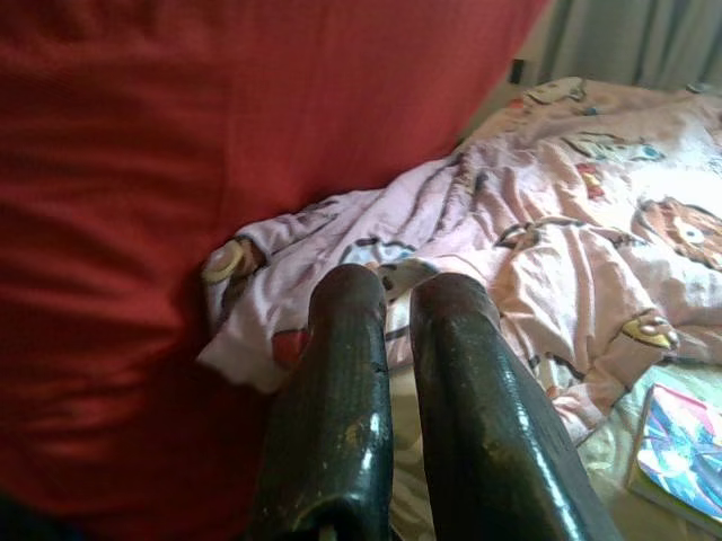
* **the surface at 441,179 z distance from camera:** 82.9 cm
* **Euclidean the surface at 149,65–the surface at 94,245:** 16.3 cm
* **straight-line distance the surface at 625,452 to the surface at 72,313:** 56.7 cm
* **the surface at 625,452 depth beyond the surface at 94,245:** 7.7 cm
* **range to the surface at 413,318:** 8.9 cm
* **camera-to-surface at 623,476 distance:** 45.2 cm
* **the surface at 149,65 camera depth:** 33.4 cm
